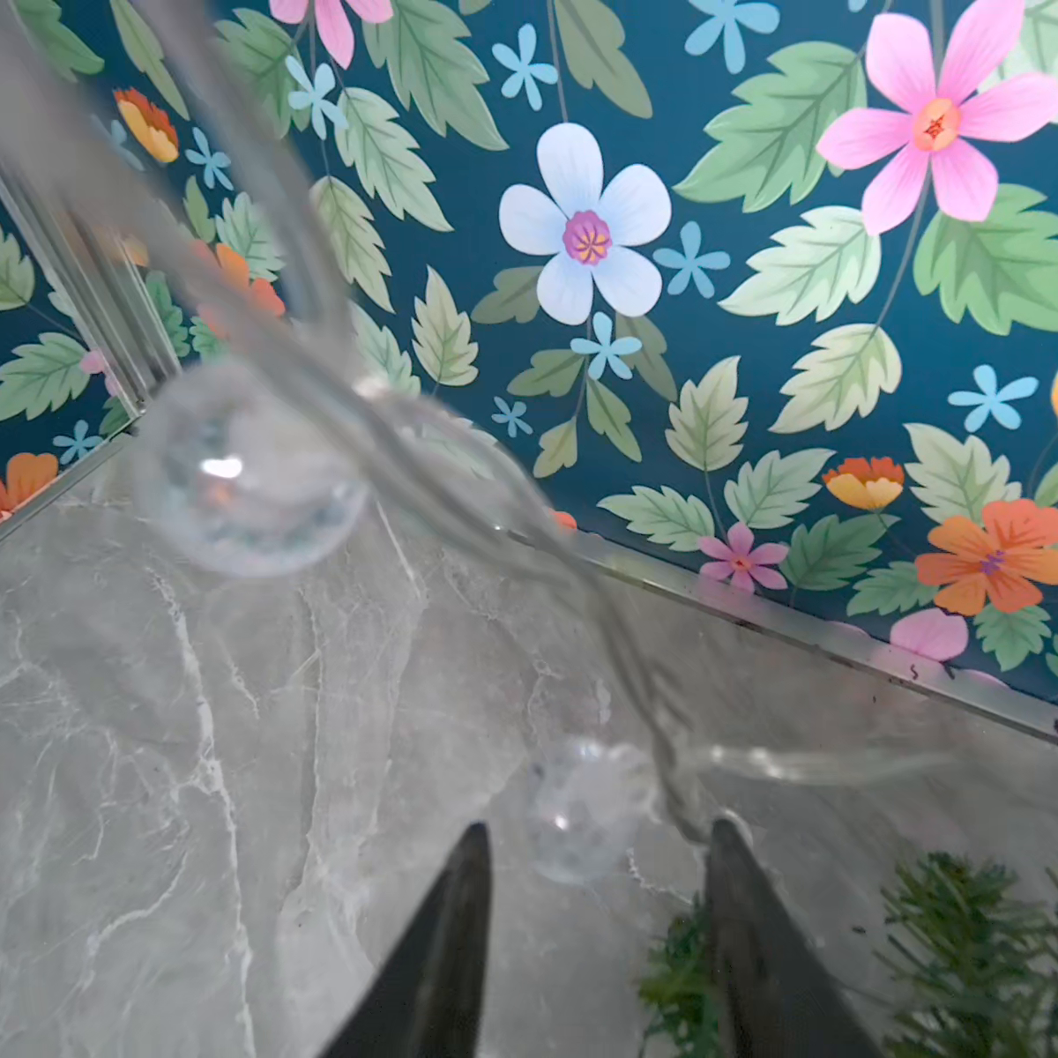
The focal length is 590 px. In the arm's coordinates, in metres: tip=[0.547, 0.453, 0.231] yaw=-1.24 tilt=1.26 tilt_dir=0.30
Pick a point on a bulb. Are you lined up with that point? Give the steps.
Bulb: at (593, 795)
Going straight down, the gripper lands at: (538, 1038)
Gap right in the image ≈ 0.023 m
Gap up in the image ≈ 0.091 m
Image right, in the arm's axes = (cos(yaw), sin(yaw)) = (cos(-1.24), sin(-1.24)) = (0.325, -0.946)
Image up, in the arm's axes = (-sin(yaw), cos(yaw)) = (0.946, 0.325)
Move = gap right * image right + gap up * image up = 0.023 * (0.325, -0.946) + 0.091 * (0.946, 0.325) = (0.094, 0.008) m
Goal = tip + move = (0.547, 0.453) + (0.094, 0.008) = (0.641, 0.461) m
Length of the move = sqrt(0.094^2 + 0.008^2) = 0.094 m
Lined up (within 0.02 m)? 0.094 >= 0.02, so no
